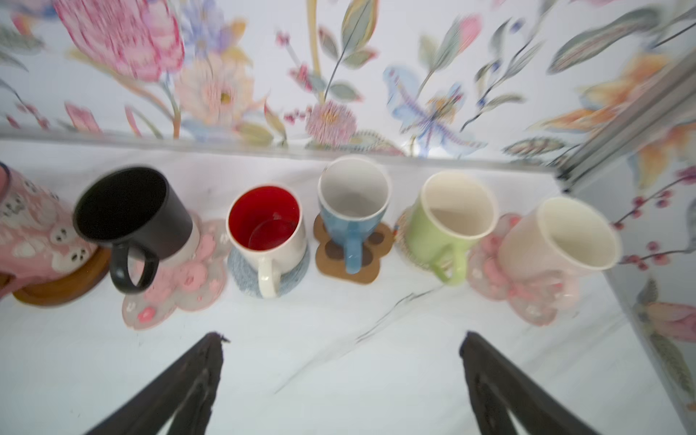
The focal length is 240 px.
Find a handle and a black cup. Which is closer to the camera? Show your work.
Handle: at (269, 274), depth ≈ 25.5 cm
Black cup: at (131, 216), depth ≈ 30.0 cm
Compare the depths: 25.5 < 30.0
Closer: handle
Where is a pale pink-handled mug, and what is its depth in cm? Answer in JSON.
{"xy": [542, 245], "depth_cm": 26.1}
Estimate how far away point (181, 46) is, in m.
0.35
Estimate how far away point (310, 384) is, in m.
0.27
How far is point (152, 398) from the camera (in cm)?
6.3
